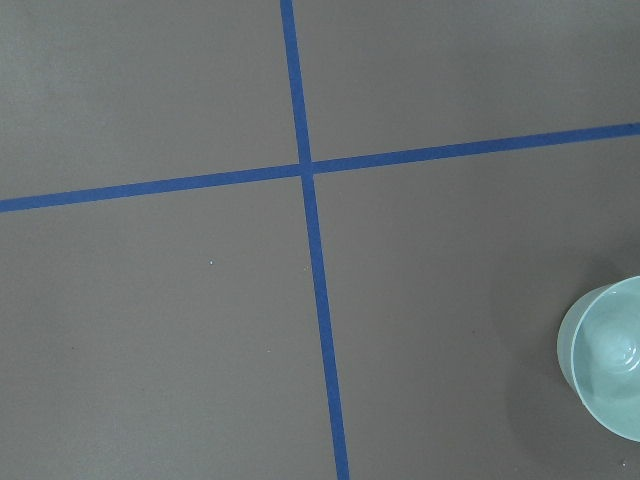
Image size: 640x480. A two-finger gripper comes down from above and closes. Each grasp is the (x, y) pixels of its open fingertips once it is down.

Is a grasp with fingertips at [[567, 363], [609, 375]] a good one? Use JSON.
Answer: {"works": false, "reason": "finger_hits_object"}

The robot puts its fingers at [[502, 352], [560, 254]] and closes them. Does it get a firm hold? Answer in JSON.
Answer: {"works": false, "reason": "misses"}

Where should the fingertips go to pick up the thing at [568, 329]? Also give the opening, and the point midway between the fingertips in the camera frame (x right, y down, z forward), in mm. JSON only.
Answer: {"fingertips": [[539, 323], [579, 336]], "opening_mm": 33, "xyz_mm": [188, 69, 363]}

